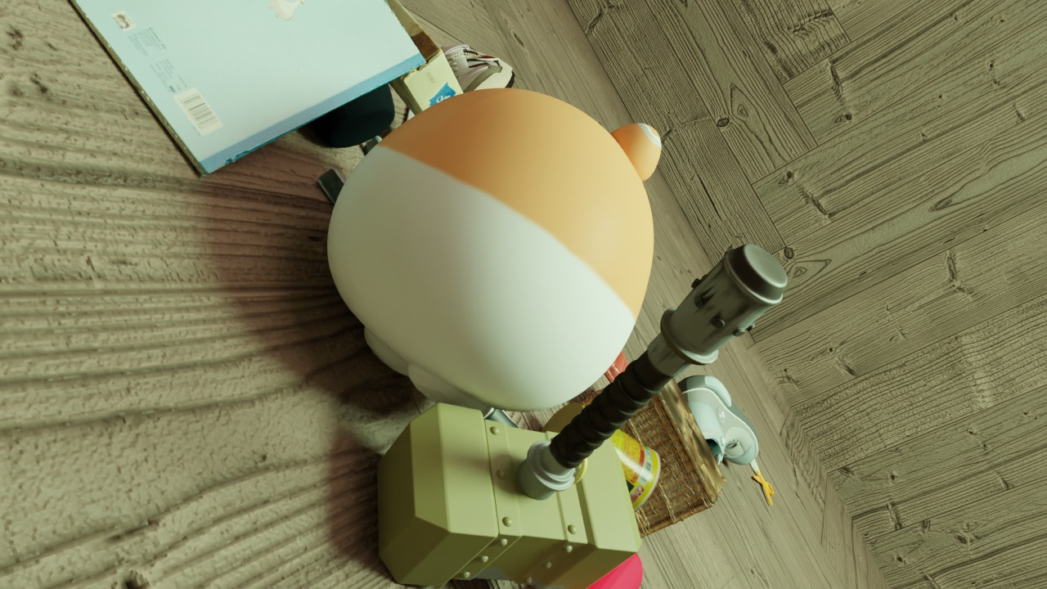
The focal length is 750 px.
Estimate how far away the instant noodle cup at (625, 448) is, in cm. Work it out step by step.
Opposite edges: (557, 410), (653, 492)
Actual size ≈ 14.0 cm
Size in pixels = √((653 - 557)² + (492 - 410)²) = 126 px
Depth = focal length × actual size / size in pixels = 750 × 14.0 / 126 = 83.3 cm
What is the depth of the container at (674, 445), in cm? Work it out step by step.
Opposite edges: (640, 409), (689, 516)
Actual size ≈ 15.3 cm
Size in pixels = √((689 - 640)² + (516 - 409)²) = 118 px
Depth = focal length × actual size / size in pixels = 750 × 15.3 / 118 = 97.2 cm
